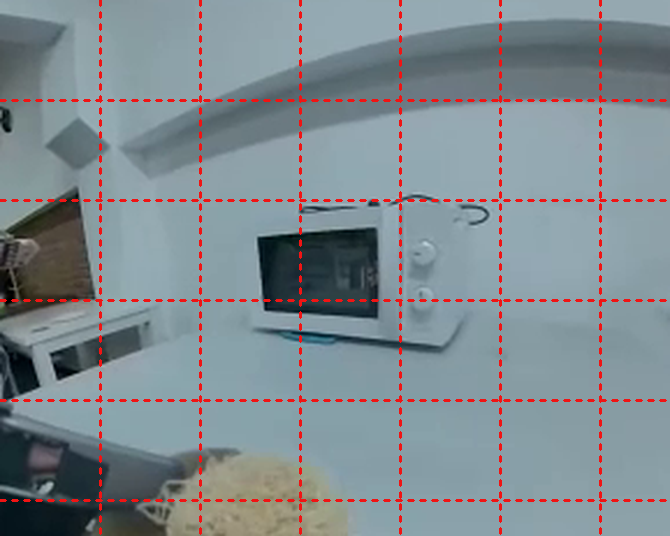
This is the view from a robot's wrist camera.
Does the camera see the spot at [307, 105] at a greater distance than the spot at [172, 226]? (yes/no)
No.
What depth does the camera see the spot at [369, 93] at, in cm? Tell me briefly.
112 cm or so.
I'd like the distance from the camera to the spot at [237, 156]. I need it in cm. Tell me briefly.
Roughly 134 cm from the viewpoint.
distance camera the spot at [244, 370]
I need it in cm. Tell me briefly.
Approximately 55 cm.
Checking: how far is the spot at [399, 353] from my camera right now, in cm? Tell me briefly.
Maybe 62 cm.
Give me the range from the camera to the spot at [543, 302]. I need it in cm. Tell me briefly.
It's roughly 96 cm from the lens.
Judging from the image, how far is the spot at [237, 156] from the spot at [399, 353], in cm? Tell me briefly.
Straight line: 105 cm.
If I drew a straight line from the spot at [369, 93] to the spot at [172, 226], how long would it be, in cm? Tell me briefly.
They're about 98 cm apart.
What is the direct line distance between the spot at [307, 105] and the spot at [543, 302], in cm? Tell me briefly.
I'd say 95 cm.
